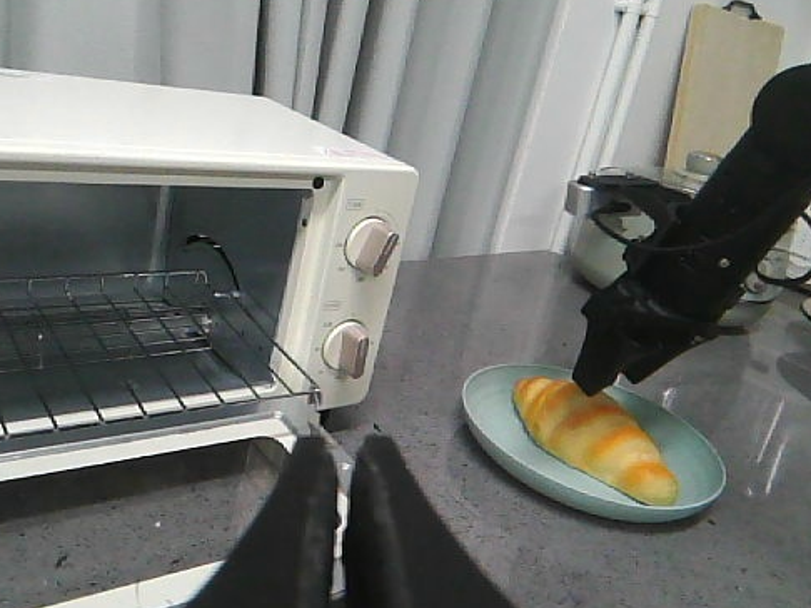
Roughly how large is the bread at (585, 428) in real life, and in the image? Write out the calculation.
Actual size ≈ 13.1 cm
Edge pixels: (515, 392), (674, 474)
Apparent size = sqrt((674 - 515)^2 + (474 - 392)^2) = 179 px
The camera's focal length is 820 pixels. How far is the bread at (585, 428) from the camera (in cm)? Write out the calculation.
Depth = focal length * actual size / apparent size = 820 * 13.1 / 179 = 60.0 cm
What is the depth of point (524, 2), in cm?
99.3
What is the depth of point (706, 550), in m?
0.554
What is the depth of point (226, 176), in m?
0.460
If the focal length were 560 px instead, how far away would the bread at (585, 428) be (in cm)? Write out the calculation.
Depth = focal length * actual size / apparent size = 560 * 13.1 / 179 = 41.0 cm
